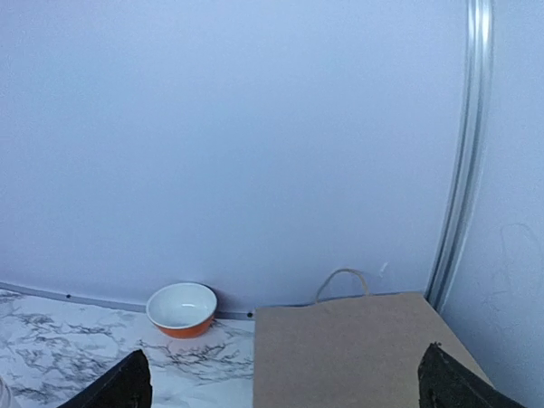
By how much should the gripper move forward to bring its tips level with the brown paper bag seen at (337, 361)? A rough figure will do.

About 6 in along the axis.

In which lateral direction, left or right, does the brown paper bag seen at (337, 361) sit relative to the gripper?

Right.

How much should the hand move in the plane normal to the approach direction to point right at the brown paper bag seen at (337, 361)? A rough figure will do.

Move the gripper 2 in to the right and 8 in down.

